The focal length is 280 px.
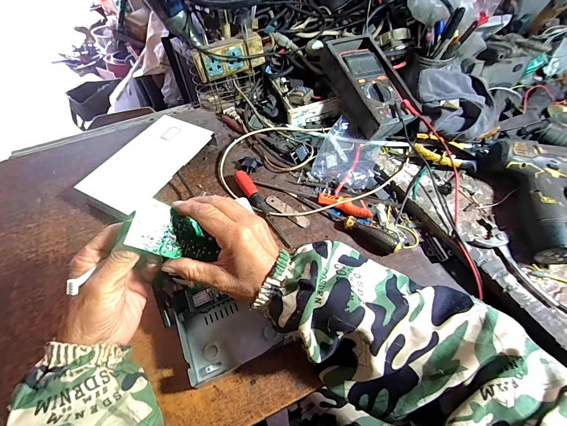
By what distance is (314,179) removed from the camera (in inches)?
20.16

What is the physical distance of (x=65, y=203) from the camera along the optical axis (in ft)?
1.608

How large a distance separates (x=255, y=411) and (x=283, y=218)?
10.35 inches

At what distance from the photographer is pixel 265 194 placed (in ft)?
1.634

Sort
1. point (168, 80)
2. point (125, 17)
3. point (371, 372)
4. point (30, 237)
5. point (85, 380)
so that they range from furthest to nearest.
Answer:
point (125, 17), point (168, 80), point (30, 237), point (371, 372), point (85, 380)

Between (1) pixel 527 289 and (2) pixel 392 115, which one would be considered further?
(2) pixel 392 115

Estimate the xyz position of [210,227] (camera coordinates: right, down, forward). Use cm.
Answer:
(-7.1, 1.4, 27.2)

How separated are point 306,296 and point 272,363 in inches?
5.32

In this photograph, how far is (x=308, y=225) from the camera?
458mm

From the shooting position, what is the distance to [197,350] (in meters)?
0.352

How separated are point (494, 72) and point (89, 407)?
2.953 ft

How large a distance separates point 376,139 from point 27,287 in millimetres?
614

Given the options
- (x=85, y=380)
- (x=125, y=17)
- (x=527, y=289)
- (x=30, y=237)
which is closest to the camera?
(x=85, y=380)

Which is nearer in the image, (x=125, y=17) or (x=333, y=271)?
(x=333, y=271)

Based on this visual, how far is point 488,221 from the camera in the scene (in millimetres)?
423

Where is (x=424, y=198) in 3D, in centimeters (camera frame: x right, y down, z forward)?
(22.7, -2.4, 45.2)

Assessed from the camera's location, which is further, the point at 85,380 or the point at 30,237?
the point at 30,237

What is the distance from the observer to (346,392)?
314mm

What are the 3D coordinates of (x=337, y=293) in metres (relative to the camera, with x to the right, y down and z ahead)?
(0.055, 0.082, 0.283)

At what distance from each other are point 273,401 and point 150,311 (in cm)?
19.2

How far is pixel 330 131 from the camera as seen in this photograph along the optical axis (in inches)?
21.55

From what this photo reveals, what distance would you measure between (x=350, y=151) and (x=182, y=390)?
45.6 cm

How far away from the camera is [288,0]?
2.253 feet
